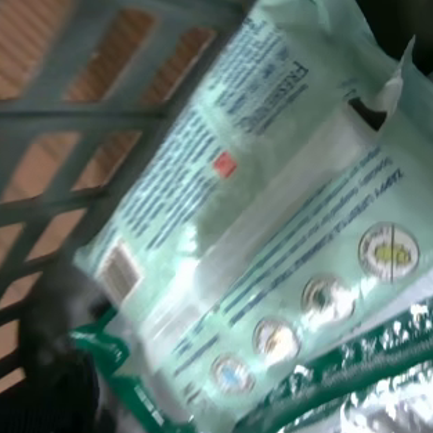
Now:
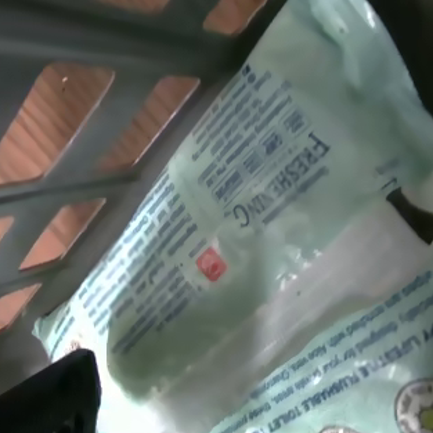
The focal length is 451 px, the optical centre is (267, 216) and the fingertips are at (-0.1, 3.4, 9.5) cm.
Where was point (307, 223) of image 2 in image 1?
[294, 124]
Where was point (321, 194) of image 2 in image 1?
[303, 103]
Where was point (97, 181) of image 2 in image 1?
[134, 117]
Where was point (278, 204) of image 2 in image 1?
[273, 112]
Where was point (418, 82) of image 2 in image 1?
[373, 27]
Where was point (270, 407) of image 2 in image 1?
[270, 272]
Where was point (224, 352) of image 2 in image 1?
[235, 231]
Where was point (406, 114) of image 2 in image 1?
[364, 49]
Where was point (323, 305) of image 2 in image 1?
[304, 183]
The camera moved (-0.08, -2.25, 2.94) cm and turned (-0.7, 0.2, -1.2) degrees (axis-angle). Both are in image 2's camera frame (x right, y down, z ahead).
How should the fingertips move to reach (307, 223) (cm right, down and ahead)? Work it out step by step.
Match in image 1: (294, 124)
Lens distortion: small
Corrected for the turn = (294, 124) rotated by (0.7, -0.2, 1.2) degrees = (294, 119)
Disparity in y = 119 - 223 = -104 px
Pixels from centre = 119 - 216 = -97 px
Depth = (focal length × move down - pixels from centre × move ahead) / disparity = (451 × (-2.25) - (-97) × 2.94) / (-104) = (-1014.75 - (-285.18)) / (-104) = -729.57 / (-104) = 7.0 cm
Right of the camera = (x - centre x) × depth / focal length = (307 - 267) × 7.0 / 451 = 0.6 cm
Down from the camera = (y - centre y) × depth / focal length = (223 - 216) × 7.0 / 451 = 0.1 cm
Offset = (right, down, depth) - fingertips = (0.6, 0.1, 7.0) - (-0.1, 3.4, 9.5) = (0.7, -3.3, -2.5) cm
Is that point where the fingertips would close? no
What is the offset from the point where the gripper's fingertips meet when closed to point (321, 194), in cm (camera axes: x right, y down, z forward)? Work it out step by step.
Match in image 1: (303, 103)
Lens distortion: small
Corrected for the turn = (303, 103) rotated by (0.7, -0.2, 1.2) degrees = (304, 98)
Disparity in y = 98 - 194 = -96 px
Pixels from centre = 98 - 216 = -118 px
Depth = (focal length × move down - pixels from centre × move ahead) / disparity = (451 × (-2.25) - (-118) × 2.94) / (-96) = (-1014.75 - (-346.92)) / (-96) = -667.83 / (-96) = 7.0 cm
Right of the camera = (x - centre x) × depth / focal length = (321 - 267) × 7.0 / 451 = 0.8 cm
Down from the camera = (y - centre y) × depth / focal length = (194 - 216) × 7.0 / 451 = -0.3 cm
Offset = (right, down, depth) - fingertips = (0.8, -0.3, 7.0) - (-0.1, 3.4, 9.5) = (0.9, -3.7, -2.5) cm
Is that point where the fingertips would close? no
